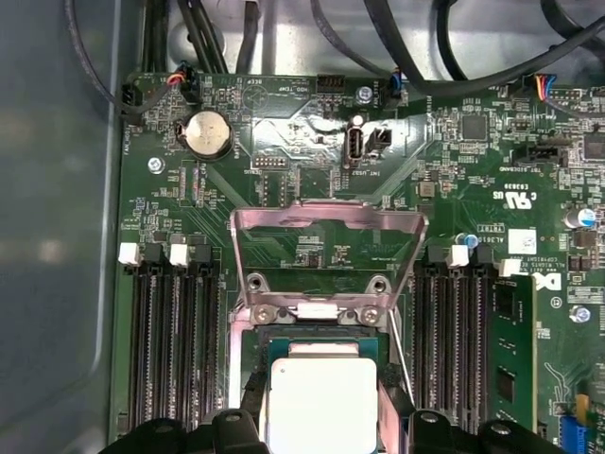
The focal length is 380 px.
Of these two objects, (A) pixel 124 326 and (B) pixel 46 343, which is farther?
(A) pixel 124 326

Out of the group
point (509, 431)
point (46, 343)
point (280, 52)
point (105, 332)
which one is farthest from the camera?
point (280, 52)

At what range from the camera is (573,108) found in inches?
6.95

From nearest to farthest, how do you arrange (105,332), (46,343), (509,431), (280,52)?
(509,431) < (46,343) < (105,332) < (280,52)

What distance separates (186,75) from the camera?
15.7cm

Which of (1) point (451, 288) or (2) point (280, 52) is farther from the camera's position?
(2) point (280, 52)

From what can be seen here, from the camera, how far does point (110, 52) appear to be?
16.2cm

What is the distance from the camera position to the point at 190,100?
0.170m

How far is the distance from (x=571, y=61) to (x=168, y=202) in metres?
0.212

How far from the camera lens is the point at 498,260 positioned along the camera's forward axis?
0.172 meters

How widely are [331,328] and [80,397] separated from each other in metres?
0.105

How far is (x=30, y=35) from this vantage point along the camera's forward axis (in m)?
0.116

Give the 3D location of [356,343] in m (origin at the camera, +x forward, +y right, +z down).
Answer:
(0.156, 0.023, 0.046)

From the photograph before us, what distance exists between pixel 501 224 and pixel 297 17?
0.144 m

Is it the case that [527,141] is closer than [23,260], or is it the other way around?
[23,260]

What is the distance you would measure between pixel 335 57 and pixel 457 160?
80mm

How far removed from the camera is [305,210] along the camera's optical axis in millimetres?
115

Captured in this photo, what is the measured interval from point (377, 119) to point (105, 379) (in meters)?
0.169

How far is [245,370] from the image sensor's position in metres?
0.165

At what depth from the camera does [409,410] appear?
0.386 ft

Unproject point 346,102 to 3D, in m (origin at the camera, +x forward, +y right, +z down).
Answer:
(0.175, 0.021, -0.061)

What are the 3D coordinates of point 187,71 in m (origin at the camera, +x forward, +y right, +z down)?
(0.157, -0.048, -0.068)
